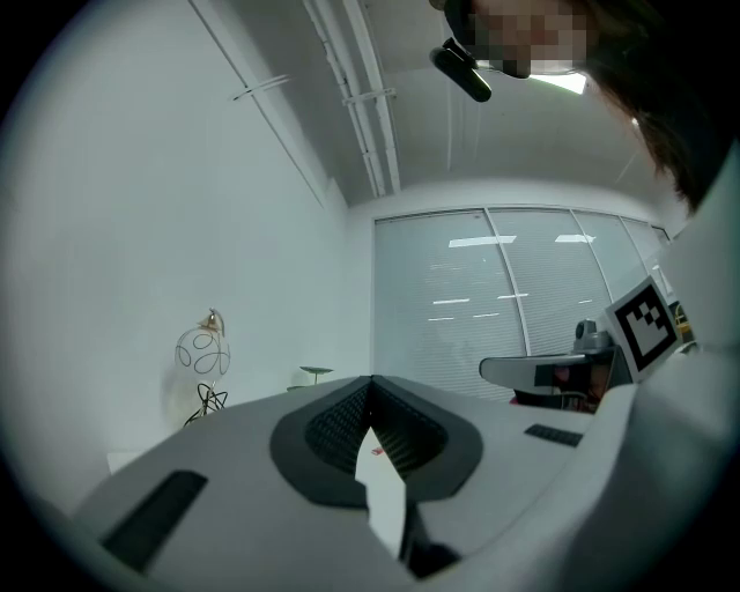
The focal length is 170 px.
> How do the spot at [319, 216] and the spot at [256, 256] compare, which is closer to the camera?
a) the spot at [319, 216]
b) the spot at [256, 256]
b
> Which lies at a shorter distance from the camera: the spot at [488, 325] or the spot at [211, 323]?
a) the spot at [211, 323]
b) the spot at [488, 325]
a
> How far does the spot at [319, 216] sit from the spot at [426, 364]?
a) 622 millimetres
b) 1299 millimetres
c) 143 millimetres
d) 298 millimetres
b
> distance from the spot at [253, 264] to the spot at [341, 279]?
a) 894 millimetres
b) 446 millimetres
c) 222 millimetres
d) 1796 millimetres
a
